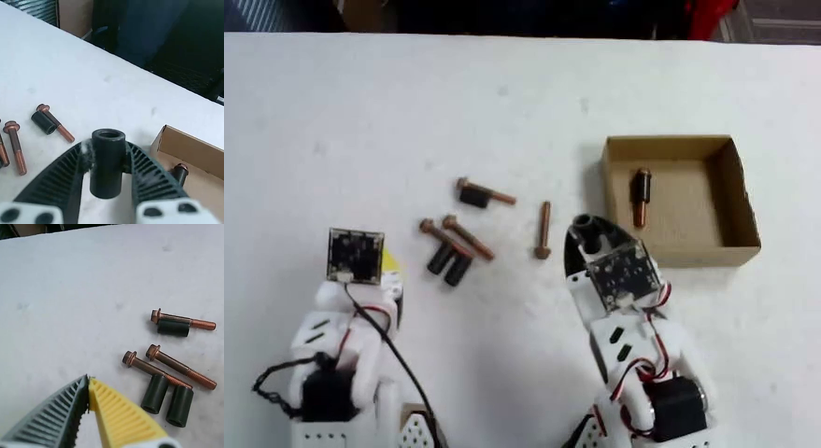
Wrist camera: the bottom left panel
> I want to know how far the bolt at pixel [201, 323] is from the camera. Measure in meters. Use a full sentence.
In this image, the depth of the bolt at pixel [201, 323] is roughly 0.250 m.
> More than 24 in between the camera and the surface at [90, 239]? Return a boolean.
False
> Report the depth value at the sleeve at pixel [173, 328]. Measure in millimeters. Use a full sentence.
The estimated depth of the sleeve at pixel [173, 328] from the camera is 243 mm.
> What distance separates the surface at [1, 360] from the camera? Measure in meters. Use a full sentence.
The surface at [1, 360] sits 0.254 m from the camera.
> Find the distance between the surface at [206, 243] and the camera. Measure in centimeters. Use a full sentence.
Looking through the camera, the surface at [206, 243] is about 35.3 cm away.
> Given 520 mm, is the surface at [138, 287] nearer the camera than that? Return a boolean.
True
